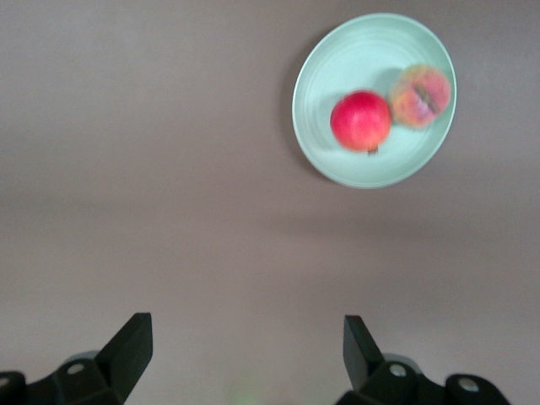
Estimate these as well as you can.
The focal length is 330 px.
Operator: please estimate depth for the point at <329, 80>
Robot: 44.9 centimeters
Operator: What depth would a depth sensor at the camera report for the point at <86, 310>?
Robot: 55.8 centimeters
Operator: From the camera, how far is the green plate @ <337, 67>?
Robot: 44.4 centimeters
Operator: Which object, the point at <394, 92> or the point at <276, 240>, has more distance to the camera?
Robot: The point at <276, 240>
Operator: How far away from the viewer does the point at <151, 256> sit?
Robot: 53.0 centimeters
Operator: How far off is the point at <356, 161> from whoever took this picture?
Robot: 48.3 centimeters
Operator: Quick one: depth of the point at <137, 170>?
Robot: 48.5 centimeters
